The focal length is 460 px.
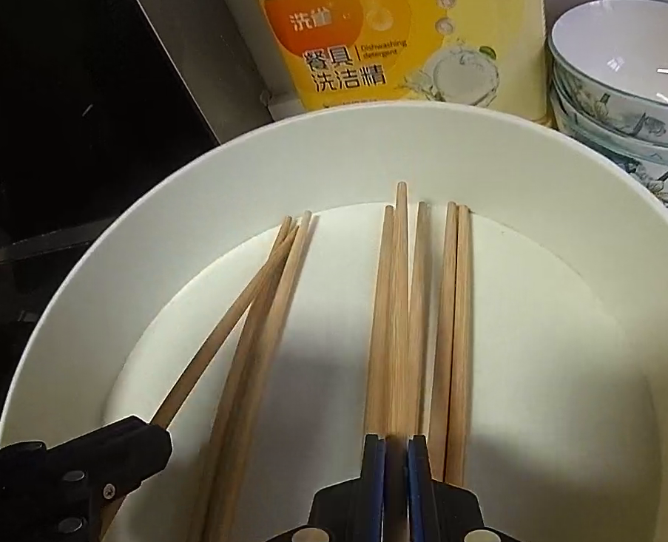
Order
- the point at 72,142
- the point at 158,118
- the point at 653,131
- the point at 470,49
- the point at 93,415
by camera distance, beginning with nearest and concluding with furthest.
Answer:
the point at 653,131, the point at 470,49, the point at 93,415, the point at 158,118, the point at 72,142

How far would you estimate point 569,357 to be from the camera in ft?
0.514

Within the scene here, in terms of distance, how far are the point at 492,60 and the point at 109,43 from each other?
220 millimetres

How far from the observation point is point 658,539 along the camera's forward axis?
0.333 feet

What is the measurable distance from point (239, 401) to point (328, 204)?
114 millimetres

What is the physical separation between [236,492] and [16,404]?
4.65 inches

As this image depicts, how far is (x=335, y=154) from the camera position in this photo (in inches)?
8.90

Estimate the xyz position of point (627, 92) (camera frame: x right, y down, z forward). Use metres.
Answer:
(0.116, -0.081, 0.150)

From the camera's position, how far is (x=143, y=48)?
23.5cm

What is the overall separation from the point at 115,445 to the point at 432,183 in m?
0.179

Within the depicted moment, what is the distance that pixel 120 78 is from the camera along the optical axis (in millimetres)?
254

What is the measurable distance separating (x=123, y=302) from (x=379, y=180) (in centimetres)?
15.0

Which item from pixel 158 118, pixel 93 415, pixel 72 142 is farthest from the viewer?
pixel 72 142

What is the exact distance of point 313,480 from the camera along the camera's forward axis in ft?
0.528

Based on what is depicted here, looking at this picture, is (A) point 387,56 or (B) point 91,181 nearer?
(A) point 387,56

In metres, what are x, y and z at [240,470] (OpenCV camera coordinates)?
(-0.040, 0.080, 0.171)

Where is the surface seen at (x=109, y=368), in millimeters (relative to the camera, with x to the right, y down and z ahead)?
(-126, 49, 228)

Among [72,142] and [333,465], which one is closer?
[333,465]

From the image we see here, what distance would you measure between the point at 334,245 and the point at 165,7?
18.3 centimetres

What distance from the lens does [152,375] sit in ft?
0.732

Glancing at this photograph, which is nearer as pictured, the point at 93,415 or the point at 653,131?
the point at 653,131

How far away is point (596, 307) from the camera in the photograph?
165 millimetres

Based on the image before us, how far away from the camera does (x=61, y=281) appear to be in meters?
0.380
